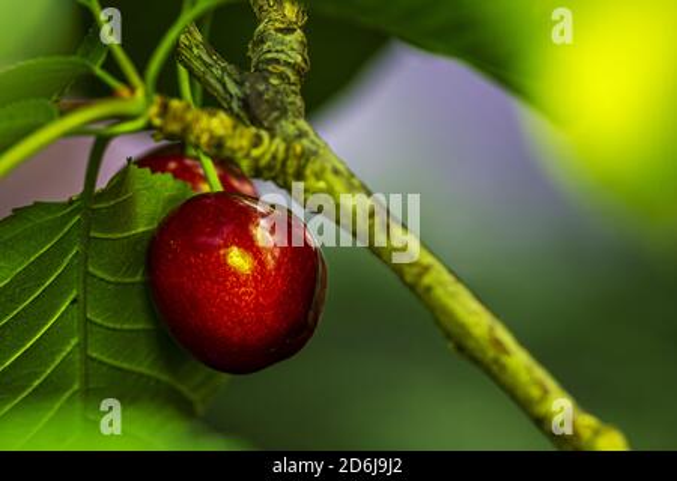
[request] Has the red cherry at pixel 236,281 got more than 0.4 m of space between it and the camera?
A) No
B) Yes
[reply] A
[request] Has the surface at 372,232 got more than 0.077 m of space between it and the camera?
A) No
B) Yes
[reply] B
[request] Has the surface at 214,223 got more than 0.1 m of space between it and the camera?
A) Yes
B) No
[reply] A
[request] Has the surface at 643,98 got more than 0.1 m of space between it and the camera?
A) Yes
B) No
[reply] A
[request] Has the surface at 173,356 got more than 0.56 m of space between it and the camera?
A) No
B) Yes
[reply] A
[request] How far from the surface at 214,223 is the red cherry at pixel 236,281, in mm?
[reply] 8 mm
